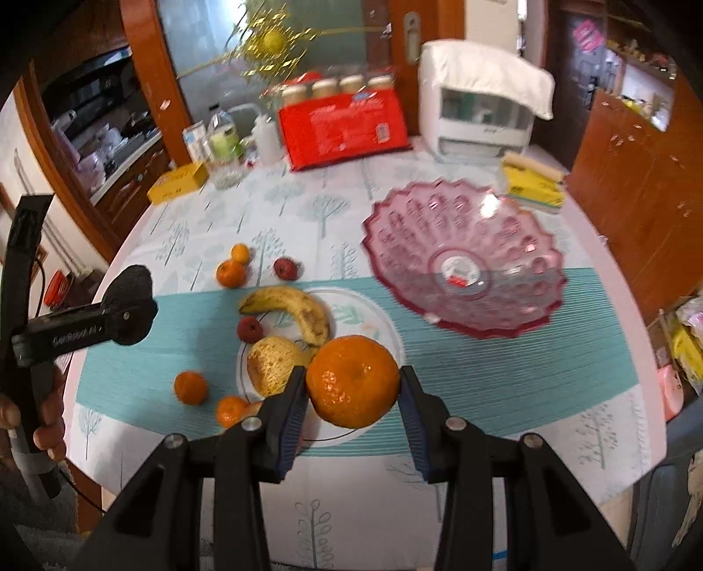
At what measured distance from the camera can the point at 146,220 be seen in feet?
1.816

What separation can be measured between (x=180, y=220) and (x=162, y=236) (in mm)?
58

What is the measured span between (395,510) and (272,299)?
28.4cm

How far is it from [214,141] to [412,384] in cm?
74.5

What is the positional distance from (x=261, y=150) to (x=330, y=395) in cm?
67.6

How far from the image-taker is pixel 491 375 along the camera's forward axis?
0.912ft

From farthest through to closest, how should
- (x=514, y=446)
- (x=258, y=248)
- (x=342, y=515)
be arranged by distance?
1. (x=258, y=248)
2. (x=342, y=515)
3. (x=514, y=446)

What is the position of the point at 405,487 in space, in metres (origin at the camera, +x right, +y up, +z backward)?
(0.054, -0.188, -0.222)

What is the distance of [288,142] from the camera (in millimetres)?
500

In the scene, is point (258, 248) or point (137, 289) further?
point (258, 248)

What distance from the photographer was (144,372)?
31.1 centimetres

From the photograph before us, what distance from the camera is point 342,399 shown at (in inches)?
3.86

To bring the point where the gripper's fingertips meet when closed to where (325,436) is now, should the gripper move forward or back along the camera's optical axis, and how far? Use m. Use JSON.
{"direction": "forward", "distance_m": 0.131}

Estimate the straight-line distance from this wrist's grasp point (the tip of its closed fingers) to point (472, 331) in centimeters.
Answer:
15.9

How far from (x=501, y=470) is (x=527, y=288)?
314 mm

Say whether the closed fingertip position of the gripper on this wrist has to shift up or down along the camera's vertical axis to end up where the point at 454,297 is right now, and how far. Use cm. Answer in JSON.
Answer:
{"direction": "up", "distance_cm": 4.3}

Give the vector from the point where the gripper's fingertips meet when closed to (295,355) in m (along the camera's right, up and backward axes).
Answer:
(-0.059, -0.016, -0.132)

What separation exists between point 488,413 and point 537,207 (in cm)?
43.0

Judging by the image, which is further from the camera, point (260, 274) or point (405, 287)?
point (260, 274)

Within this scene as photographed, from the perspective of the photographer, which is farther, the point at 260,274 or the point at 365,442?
the point at 260,274

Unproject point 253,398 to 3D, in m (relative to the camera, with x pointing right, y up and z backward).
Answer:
(-0.117, -0.114, -0.288)

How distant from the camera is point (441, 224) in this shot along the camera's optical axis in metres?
0.392

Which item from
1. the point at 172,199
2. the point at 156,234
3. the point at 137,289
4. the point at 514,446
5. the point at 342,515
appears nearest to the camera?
the point at 514,446

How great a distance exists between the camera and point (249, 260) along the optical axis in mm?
410

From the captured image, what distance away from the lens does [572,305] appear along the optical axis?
31.3 centimetres

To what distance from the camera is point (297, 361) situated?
0.259 metres

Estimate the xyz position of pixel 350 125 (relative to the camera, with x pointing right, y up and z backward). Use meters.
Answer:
(-0.005, 0.386, -0.494)
